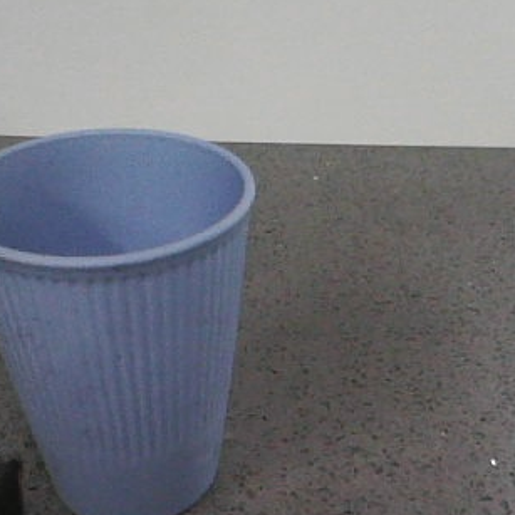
is the pale blue ribbed cup at (104, 324) thinner than 10 cm across
Answer in JSON. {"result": true}
Guess the length of the pale blue ribbed cup at (104, 324). In centimetres, please. Answer in JSON. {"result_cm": 12}
Distance of the pale blue ribbed cup at (104, 324) from the lens (centimetres)? Answer in JSON. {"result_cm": 21}
